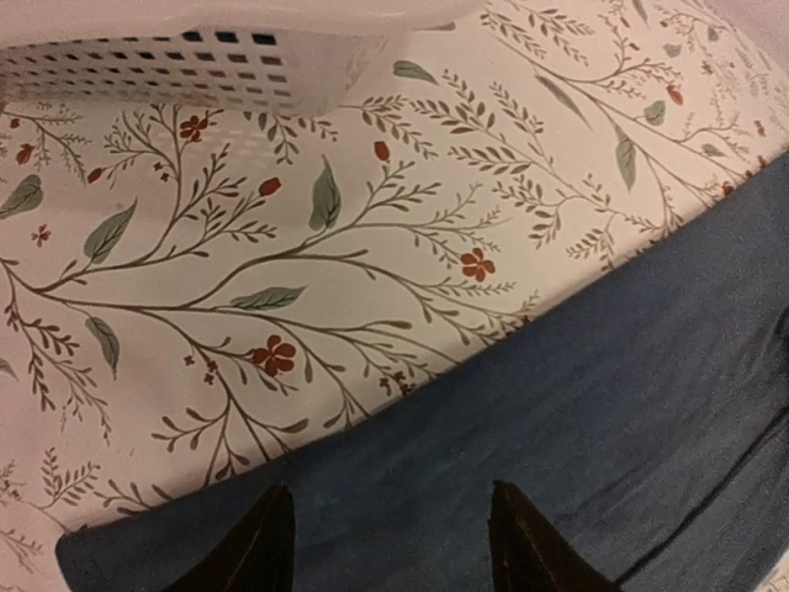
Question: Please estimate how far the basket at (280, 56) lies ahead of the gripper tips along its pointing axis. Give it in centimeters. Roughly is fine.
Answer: 6

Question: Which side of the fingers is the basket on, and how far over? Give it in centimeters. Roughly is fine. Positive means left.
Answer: 3

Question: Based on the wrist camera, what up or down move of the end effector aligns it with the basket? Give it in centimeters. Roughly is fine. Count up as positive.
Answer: 10

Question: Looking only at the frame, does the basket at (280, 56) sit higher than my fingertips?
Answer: yes

